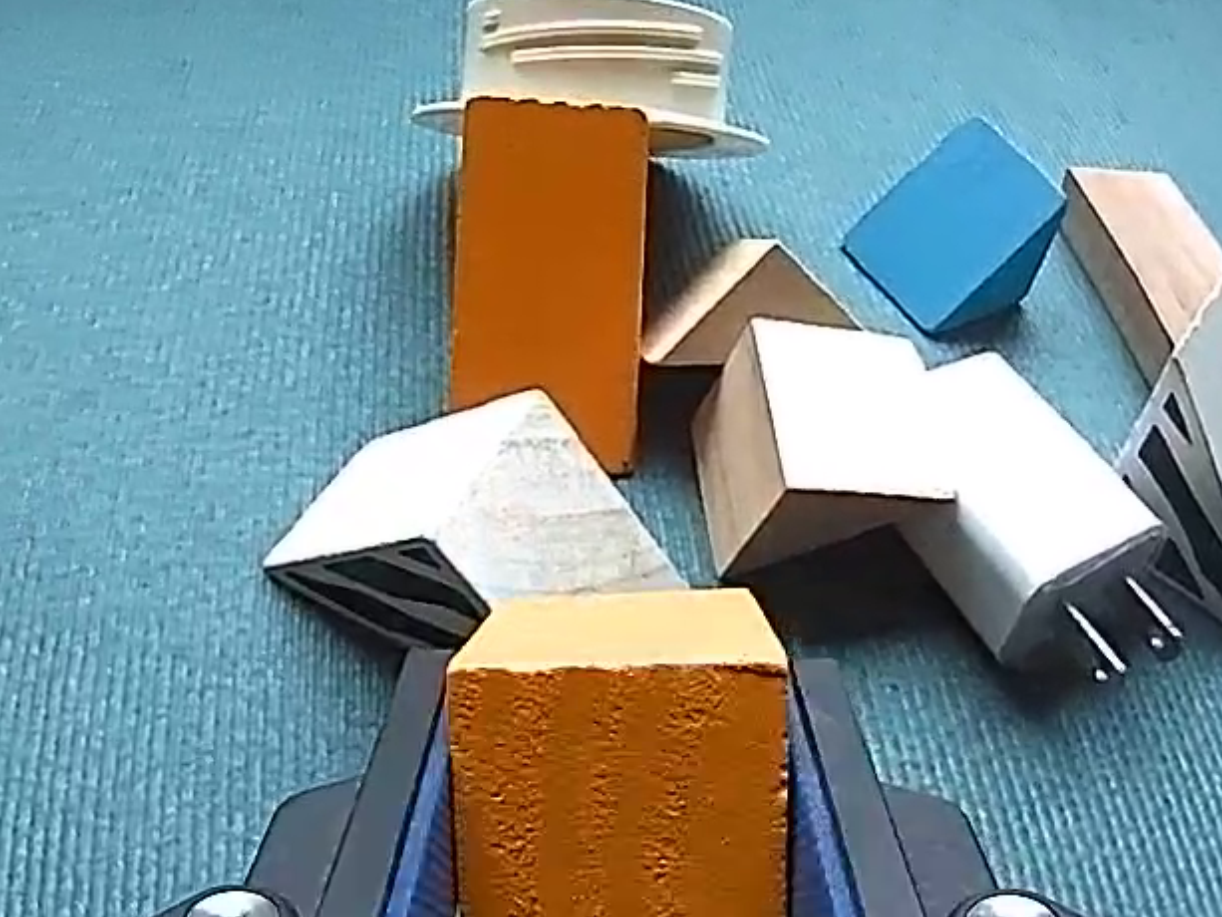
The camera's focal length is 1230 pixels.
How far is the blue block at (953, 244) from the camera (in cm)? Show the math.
Real size ≈ 4.1 cm
Endpoints: (895, 303), (1034, 164)
Size in pixels = √((1034 − 895)² + (303 − 164)²) = 197 px
Distance from the camera = focal length × real size / size in pixels = 1230 × 4.1 / 197 = 25.6 cm
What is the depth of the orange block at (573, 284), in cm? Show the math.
Real size ≈ 3.2 cm
Endpoints: (452, 278), (643, 288)
Size in pixels = √((643 − 452)² + (288 − 278)²) = 191 px
Distance from the camera = focal length × real size / size in pixels = 1230 × 3.2 / 191 = 20.6 cm
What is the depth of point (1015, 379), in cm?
20.0
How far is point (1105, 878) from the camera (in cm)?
16.3
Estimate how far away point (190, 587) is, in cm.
18.4
